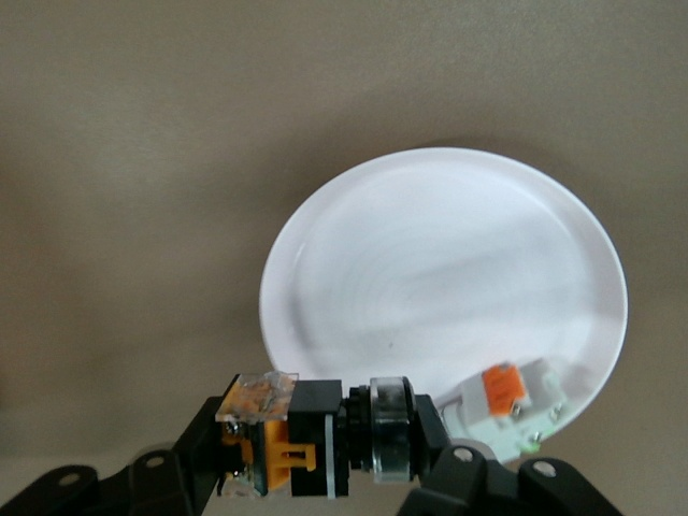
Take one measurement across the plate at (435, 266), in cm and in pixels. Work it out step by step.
Physical span ~ 17.5 cm
Opposite edges: (275, 241), (627, 311)
Span in pixels = sqrt((627 - 275)**2 + (311 - 241)**2) = 359 px
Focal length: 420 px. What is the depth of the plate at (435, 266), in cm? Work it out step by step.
Depth = focal length * physical span / span in pixels = 420 * 17.5 / 359 = 20.5 cm
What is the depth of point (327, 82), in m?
0.199
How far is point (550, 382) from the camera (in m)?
0.220
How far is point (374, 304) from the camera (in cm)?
23.3
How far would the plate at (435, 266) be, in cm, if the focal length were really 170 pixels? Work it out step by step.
Depth = focal length * physical span / span in pixels = 170 * 17.5 / 359 = 8.3 cm
